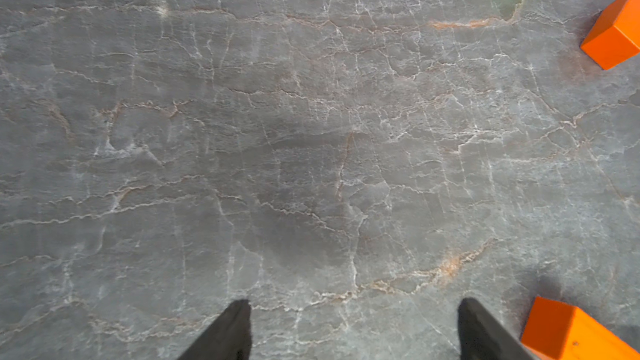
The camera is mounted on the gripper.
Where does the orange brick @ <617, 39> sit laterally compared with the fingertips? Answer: 0.212 meters right
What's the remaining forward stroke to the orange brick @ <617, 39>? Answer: about 0.178 meters
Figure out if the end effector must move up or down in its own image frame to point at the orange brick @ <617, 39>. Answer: up
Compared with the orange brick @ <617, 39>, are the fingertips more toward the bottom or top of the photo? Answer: bottom
